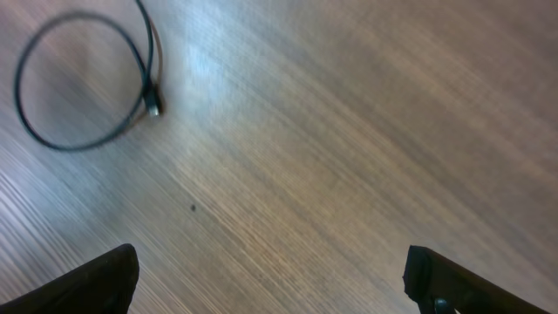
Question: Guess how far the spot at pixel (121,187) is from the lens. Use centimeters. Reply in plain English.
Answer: That's 26.7 cm.

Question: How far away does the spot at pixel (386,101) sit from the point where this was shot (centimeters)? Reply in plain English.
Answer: I'd estimate 24.6 cm.

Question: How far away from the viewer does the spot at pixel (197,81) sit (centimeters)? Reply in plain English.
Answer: The camera is 26.4 cm from the spot at pixel (197,81).

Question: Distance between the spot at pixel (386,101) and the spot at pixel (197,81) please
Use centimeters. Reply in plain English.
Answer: Roughly 17.2 cm in a straight line.

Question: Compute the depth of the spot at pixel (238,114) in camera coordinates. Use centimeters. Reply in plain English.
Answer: I'd say 25.9 cm.

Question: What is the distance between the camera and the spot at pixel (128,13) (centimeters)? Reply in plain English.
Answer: Close to 27.5 cm.

